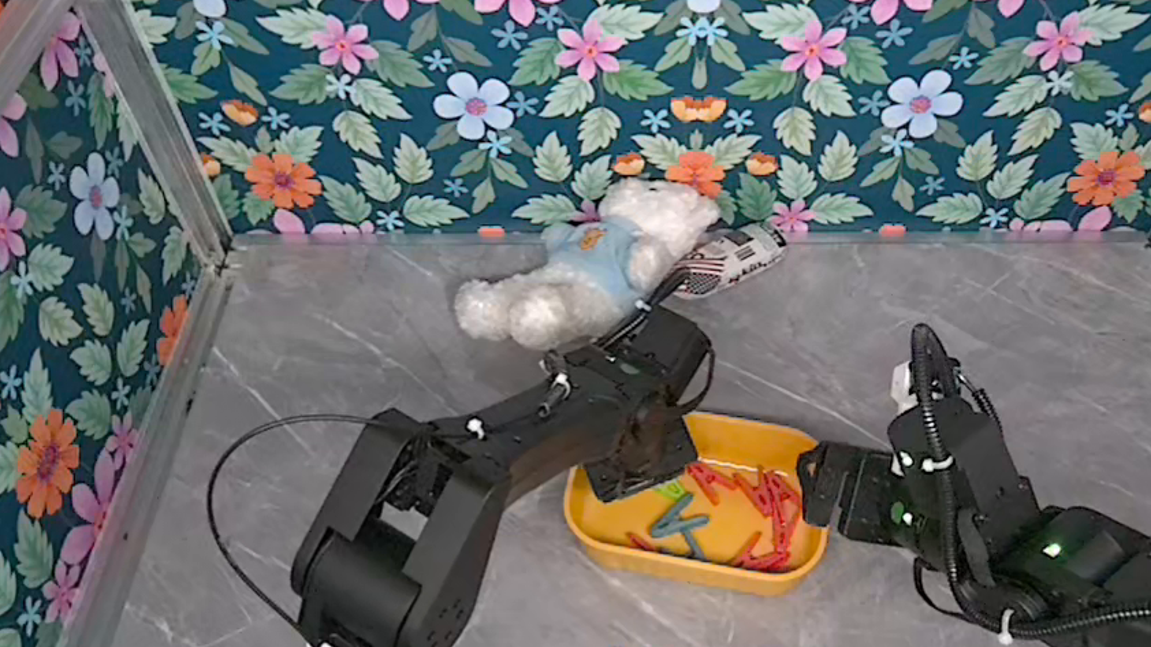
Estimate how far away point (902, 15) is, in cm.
103.6
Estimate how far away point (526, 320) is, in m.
0.99
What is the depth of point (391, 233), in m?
1.26
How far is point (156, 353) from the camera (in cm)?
115.3
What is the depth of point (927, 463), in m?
0.62
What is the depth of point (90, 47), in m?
1.01
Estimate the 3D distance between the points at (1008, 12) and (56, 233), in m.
0.97
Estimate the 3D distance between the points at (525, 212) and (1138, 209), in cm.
76.0
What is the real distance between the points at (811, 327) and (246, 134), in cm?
68.1
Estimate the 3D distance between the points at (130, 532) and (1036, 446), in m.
0.93
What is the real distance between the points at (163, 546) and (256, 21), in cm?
53.6
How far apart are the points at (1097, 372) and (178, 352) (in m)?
1.05
